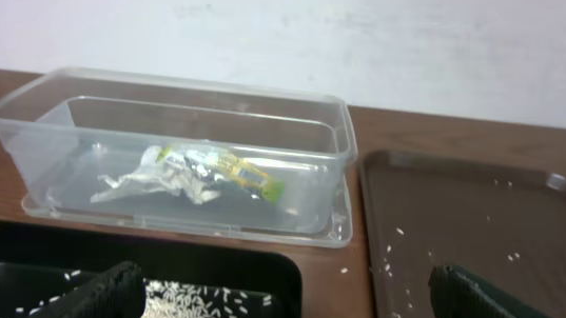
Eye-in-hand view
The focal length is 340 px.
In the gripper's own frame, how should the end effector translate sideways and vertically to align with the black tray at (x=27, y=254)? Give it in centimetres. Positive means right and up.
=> -21.3, -11.9
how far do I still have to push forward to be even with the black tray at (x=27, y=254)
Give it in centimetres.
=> 14.4
